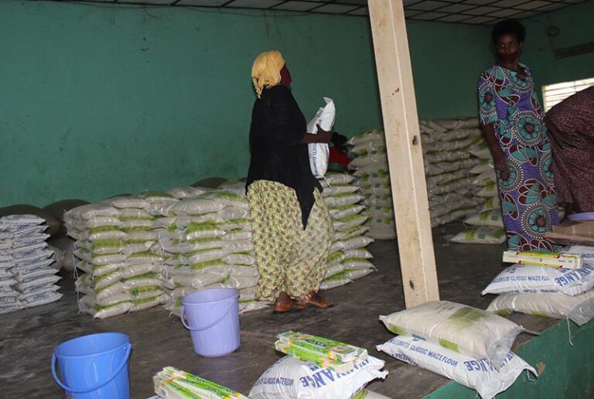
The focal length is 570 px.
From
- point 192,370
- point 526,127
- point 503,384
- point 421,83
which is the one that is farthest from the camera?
point 421,83

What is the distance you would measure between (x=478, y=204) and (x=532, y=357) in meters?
4.46

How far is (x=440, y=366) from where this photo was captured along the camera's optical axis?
2.27m

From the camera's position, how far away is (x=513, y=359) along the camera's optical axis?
2.32 metres

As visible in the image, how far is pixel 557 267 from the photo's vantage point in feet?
9.00

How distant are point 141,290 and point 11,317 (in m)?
1.13

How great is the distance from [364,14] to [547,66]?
3.72 meters

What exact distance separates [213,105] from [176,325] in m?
3.43

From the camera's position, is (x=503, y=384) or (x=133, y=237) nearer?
(x=503, y=384)

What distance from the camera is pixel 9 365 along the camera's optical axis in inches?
126

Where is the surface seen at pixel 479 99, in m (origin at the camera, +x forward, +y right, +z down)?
(3.80, 1.22, -0.67)

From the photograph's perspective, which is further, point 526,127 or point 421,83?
point 421,83

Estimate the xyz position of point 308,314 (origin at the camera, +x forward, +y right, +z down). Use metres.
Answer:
(3.52, 0.07, 0.71)

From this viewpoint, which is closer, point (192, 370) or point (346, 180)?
point (192, 370)

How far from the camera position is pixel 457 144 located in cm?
649

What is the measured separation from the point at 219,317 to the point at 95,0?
4131 mm

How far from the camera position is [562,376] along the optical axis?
2814 millimetres

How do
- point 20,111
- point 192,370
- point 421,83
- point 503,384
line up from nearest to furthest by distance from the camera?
point 503,384, point 192,370, point 20,111, point 421,83

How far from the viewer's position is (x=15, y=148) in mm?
5371

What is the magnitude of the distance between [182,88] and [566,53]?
6434 mm

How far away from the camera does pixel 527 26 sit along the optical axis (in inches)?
380

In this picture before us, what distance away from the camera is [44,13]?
552 cm

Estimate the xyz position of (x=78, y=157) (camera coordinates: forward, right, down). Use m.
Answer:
(5.70, -2.19, -0.42)
